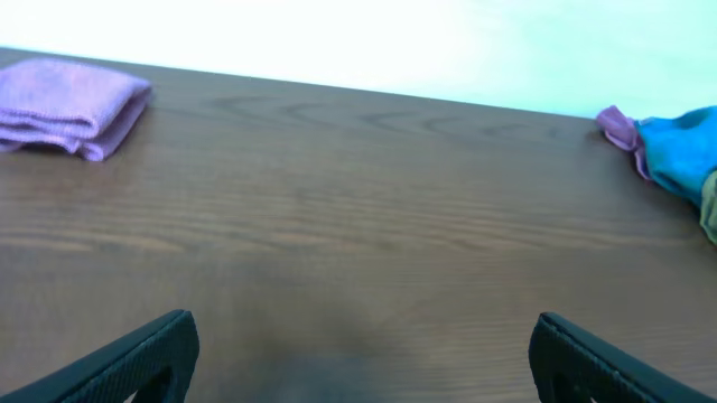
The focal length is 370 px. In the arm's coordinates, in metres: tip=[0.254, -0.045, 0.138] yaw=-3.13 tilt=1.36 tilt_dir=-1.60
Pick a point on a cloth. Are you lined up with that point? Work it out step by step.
Cloth: at (73, 104)
Going straight down, the gripper lands: below the picture
Error right in the picture ≈ -0.247 m
Error up in the picture ≈ 0.256 m
Picture right, in the arm's axes = (cos(yaw), sin(yaw)) = (cos(-3.13), sin(-3.13)) = (-1.000, -0.012)
Picture up, in the arm's axes = (-sin(yaw), cos(yaw)) = (0.012, -1.000)
Move = error right × picture right + error up × picture up = -0.247 × (-1.000, -0.012) + 0.256 × (0.012, -1.000) = (0.250, -0.253) m
Target = tip + move = (0.254, -0.045) + (0.250, -0.253) = (0.504, -0.298) m
Length of the move = √(0.250² + (-0.253)²) = 0.356 m
Lined up (within 0.02 m)? 0.356 ≥ 0.02, so no
